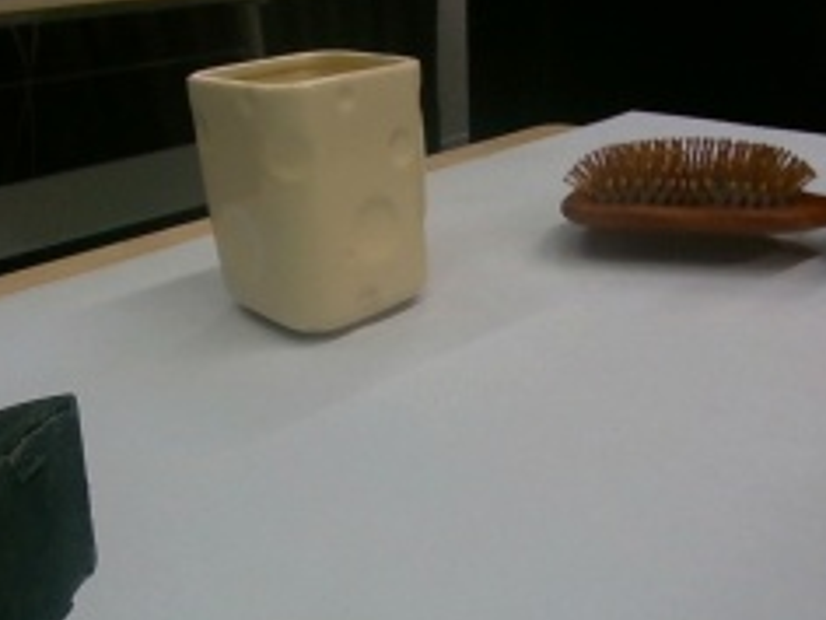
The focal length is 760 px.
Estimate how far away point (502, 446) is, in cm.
27.0
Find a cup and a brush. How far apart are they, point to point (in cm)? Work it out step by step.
Cup: at (306, 117), depth: about 29.7 cm
Brush: at (705, 183), depth: about 39.1 cm
Gap in the image plane: about 19.5 cm
Depth gap = 39.1 - 29.7 = 9.4 cm
Distance = sqrt(gap in the image plane^2 + depth gap^2) = sqrt(19.5^2 + 9.4^2) = 21.6 cm
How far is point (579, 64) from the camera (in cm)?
139.8
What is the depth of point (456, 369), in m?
0.320
